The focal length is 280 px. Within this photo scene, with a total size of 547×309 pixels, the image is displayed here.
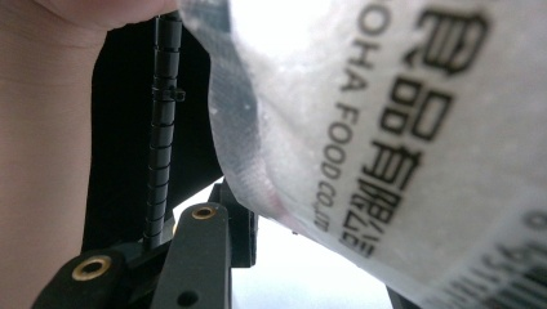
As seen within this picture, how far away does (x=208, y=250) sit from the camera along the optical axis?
0.072 metres

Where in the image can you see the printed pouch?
(400, 129)

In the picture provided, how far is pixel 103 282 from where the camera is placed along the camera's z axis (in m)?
0.064

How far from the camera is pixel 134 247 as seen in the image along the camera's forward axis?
0.836 ft
